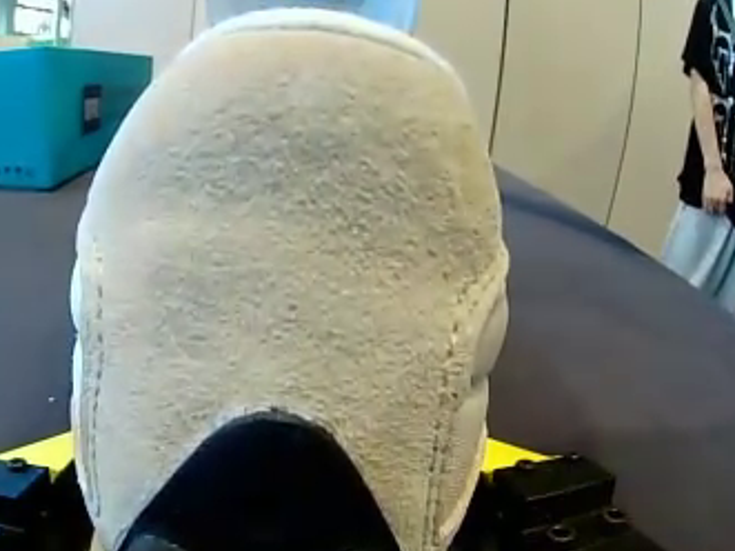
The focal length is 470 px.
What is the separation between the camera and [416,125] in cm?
7.4

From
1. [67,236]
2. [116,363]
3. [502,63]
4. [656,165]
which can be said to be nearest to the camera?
[116,363]

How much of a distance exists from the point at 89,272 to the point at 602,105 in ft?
8.443

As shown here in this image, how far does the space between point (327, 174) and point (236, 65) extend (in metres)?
0.023

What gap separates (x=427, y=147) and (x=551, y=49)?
2396 millimetres

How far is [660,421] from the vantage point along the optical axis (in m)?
0.195

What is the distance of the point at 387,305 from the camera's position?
7.5cm

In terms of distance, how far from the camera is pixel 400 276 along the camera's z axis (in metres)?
0.076

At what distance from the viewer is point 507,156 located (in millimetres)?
2225

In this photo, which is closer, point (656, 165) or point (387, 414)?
point (387, 414)

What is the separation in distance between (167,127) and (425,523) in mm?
82

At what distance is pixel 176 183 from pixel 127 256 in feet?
0.047

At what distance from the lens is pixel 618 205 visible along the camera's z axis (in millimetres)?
2336

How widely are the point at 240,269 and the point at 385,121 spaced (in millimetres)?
33

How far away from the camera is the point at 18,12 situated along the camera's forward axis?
2.042 meters

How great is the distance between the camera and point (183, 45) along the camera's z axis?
2.139 meters

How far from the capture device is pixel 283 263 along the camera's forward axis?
71mm

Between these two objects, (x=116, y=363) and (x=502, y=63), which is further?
(x=502, y=63)

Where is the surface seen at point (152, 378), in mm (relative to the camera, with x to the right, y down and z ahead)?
(-33, 17, 67)

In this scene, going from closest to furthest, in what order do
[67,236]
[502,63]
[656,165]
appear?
[67,236] < [502,63] < [656,165]

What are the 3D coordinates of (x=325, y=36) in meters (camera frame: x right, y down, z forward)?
(-0.006, -0.039, 0.071)

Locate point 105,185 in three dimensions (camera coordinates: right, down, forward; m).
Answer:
(-0.045, -0.015, 0.071)

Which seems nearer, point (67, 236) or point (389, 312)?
point (389, 312)
